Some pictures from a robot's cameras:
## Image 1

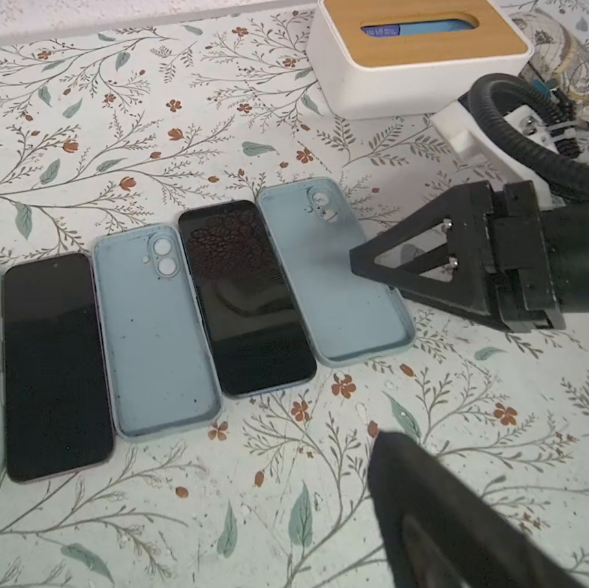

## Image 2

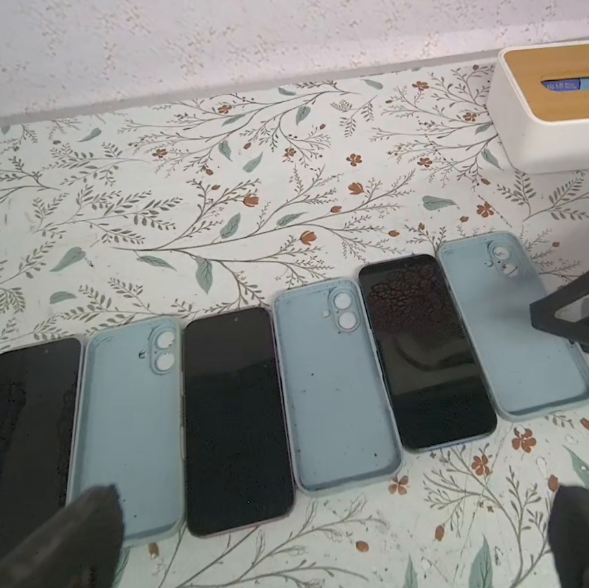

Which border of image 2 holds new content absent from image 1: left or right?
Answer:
left
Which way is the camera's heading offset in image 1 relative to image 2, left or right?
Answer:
right
